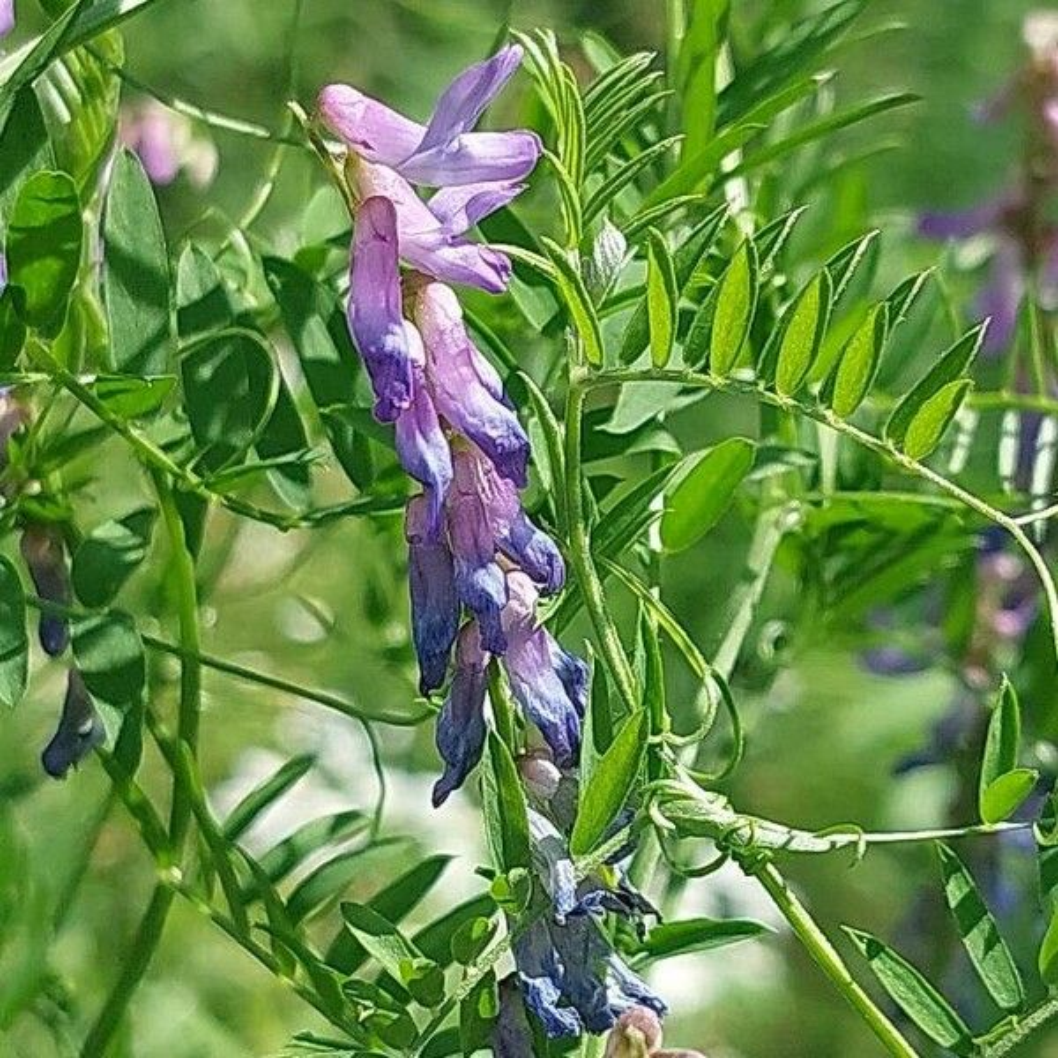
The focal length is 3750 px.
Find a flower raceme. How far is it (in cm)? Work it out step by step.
Pixel: (475, 499)
Endpoints: (404, 119), (573, 1028)
Apparent size = sqrt((573 - 404)^2 + (1028 - 119)^2) = 925 px
Physical size: about 7.0 cm
Depth = focal length * physical size / apparent size = 3750 * 7.0 / 925 = 28.4 cm
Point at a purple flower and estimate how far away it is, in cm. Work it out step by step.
Pixel: (441, 133)
Endpoints: (328, 126), (536, 136)
Apparent size = sqrt((536 - 328)^2 + (136 - 126)^2) = 208 px
Physical size: about 1.5 cm
Depth = focal length * physical size / apparent size = 3750 * 1.5 / 208 = 27.0 cm
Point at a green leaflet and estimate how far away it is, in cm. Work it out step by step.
Pixel: (136, 274)
Endpoints: (126, 150), (143, 374)
Apparent size = sqrt((143 - 126)^2 + (374 - 150)^2) = 225 px
Physical size: about 1.9 cm
Depth = focal length * physical size / apparent size = 3750 * 1.9 / 225 = 31.7 cm
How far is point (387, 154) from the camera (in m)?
0.285
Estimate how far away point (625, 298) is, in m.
0.318
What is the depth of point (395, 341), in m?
0.277
